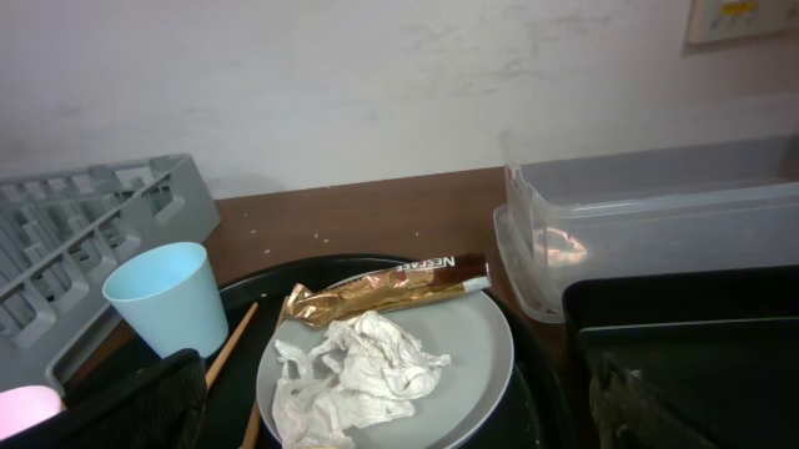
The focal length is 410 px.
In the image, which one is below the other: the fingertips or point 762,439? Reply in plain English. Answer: Point 762,439 appears below the fingertips in the image.
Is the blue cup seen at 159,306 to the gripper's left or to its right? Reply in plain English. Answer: To bring the tool in line with the blue cup seen at 159,306, nudge it left.
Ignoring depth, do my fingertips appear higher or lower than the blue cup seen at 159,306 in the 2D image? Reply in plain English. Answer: The fingertips are lower in the 2D image.
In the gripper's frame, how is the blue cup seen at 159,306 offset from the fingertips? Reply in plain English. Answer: The hand-frame displacement from the fingertips to the blue cup seen at 159,306 is 17.5 cm left, 10.7 cm down and 17.1 cm forward.
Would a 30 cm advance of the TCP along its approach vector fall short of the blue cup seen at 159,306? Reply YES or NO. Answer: NO
